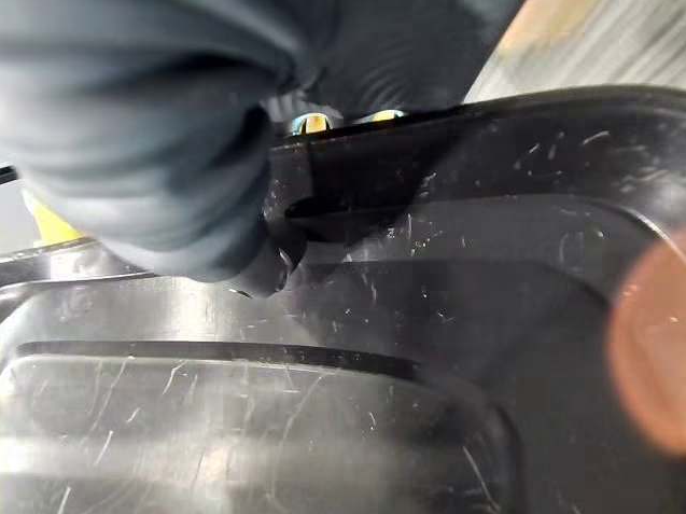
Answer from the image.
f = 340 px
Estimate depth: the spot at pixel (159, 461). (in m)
0.118m
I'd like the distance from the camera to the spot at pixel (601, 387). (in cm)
10.1cm
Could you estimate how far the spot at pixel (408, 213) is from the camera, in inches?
5.0in
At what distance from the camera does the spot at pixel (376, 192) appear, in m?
0.115m
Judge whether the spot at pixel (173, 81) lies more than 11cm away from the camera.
no
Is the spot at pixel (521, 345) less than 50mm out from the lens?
no
